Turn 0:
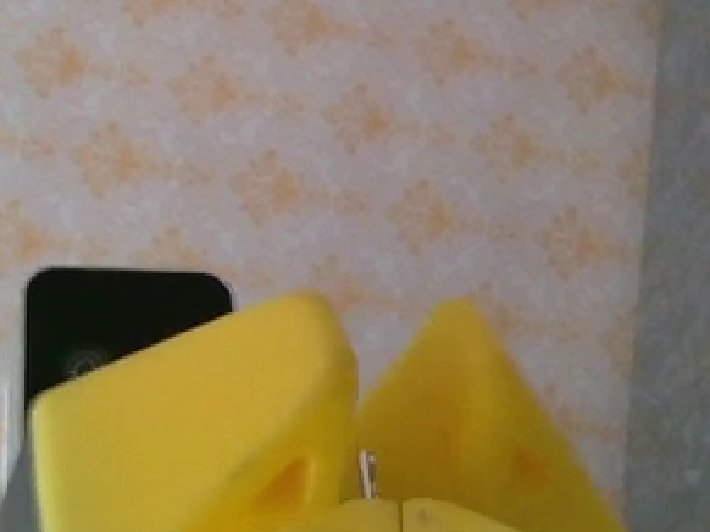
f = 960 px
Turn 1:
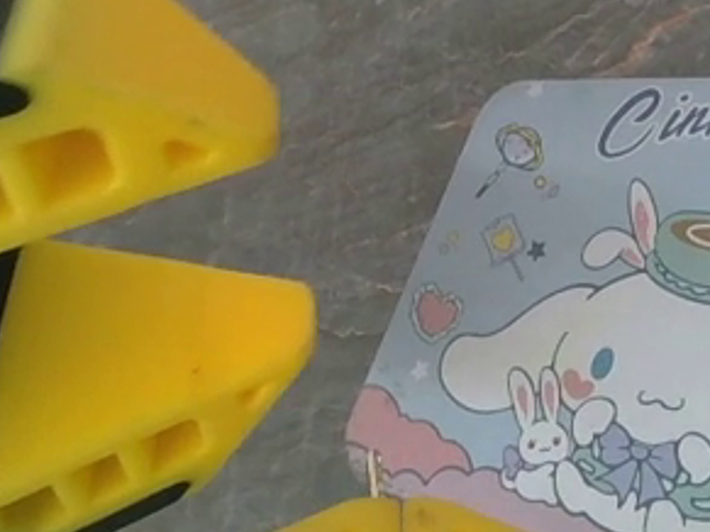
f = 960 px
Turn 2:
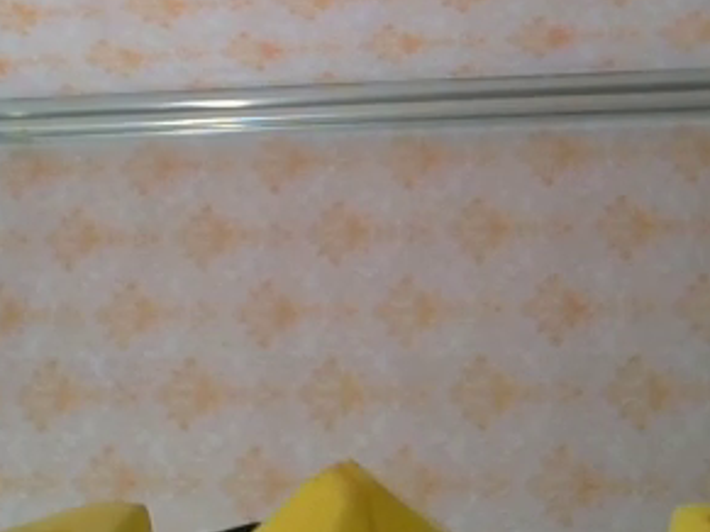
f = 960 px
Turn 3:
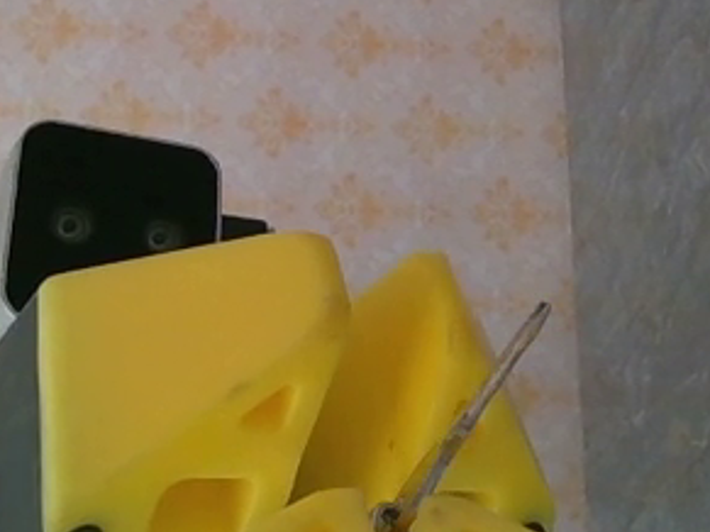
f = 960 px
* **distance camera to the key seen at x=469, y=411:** 11 centimetres
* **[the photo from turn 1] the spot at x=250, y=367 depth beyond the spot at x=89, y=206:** 4 centimetres
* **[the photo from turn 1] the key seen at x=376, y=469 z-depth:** 26 centimetres
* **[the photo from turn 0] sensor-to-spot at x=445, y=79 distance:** 77 centimetres
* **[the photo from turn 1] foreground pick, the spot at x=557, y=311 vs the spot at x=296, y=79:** the spot at x=557, y=311
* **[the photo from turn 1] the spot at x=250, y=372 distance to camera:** 16 centimetres
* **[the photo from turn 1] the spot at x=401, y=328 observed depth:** 28 centimetres
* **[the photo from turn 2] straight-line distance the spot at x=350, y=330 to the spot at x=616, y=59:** 33 centimetres
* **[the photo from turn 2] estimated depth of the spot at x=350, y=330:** 81 centimetres
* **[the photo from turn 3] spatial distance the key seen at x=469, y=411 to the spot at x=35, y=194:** 11 centimetres
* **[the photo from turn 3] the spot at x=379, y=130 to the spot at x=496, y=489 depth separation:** 65 centimetres
